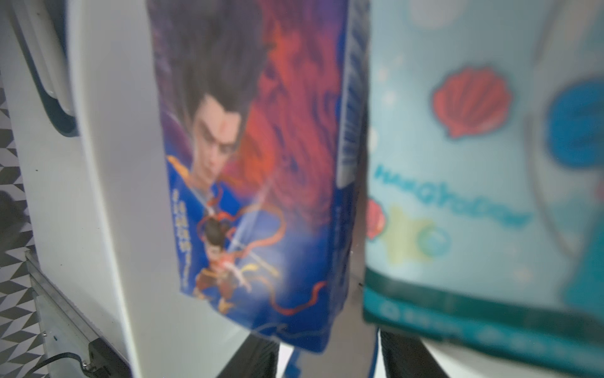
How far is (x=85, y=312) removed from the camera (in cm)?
26.7

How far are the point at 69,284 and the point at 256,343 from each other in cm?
35.5

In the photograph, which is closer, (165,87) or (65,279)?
(165,87)

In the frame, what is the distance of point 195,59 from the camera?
5.3 cm

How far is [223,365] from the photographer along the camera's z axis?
151mm

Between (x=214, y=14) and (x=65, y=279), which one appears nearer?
(x=214, y=14)

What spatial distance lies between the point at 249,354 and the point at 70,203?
0.968 ft

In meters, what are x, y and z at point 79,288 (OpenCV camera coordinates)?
(-0.284, 0.107, 0.259)

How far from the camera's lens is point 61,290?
0.29m

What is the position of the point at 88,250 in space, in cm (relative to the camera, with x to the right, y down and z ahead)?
(-24.5, 5.7, 23.2)

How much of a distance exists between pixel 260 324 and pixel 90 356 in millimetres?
365

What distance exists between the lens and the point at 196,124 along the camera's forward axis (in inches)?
2.12

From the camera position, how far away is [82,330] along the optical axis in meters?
0.28

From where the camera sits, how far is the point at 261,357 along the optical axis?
0.07 meters

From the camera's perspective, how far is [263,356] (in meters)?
0.07

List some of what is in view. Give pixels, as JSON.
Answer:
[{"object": "blue packet", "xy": [254, 163]}]
